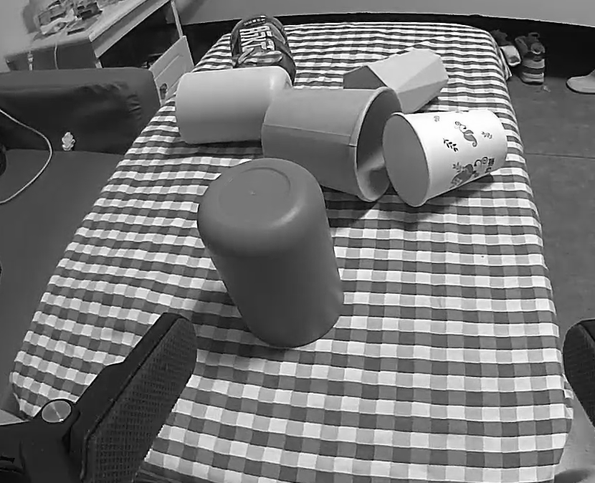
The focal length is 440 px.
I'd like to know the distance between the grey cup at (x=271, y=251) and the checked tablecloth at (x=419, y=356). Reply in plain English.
Measured point to point, the grey cup at (x=271, y=251) and the checked tablecloth at (x=419, y=356) are 4.5 in apart.
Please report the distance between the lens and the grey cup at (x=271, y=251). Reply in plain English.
In this image, the depth of the grey cup at (x=271, y=251) is roughly 8.4 in.
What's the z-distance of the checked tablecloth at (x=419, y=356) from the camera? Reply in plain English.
The checked tablecloth at (x=419, y=356) appears at a camera distance of 10.1 in.
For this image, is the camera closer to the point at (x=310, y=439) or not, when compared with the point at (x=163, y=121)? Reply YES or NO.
YES
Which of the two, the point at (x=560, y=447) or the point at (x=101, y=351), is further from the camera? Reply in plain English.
Of the point at (x=560, y=447) and the point at (x=101, y=351), the one with the larger depth is the point at (x=101, y=351).
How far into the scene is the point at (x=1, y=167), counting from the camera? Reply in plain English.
The depth of the point at (x=1, y=167) is 34.2 in.
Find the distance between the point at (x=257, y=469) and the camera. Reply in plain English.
From where the picture was taken, the point at (x=257, y=469) is about 9.0 in away.
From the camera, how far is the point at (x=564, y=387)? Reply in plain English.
Looking through the camera, the point at (x=564, y=387) is about 8.6 in away.
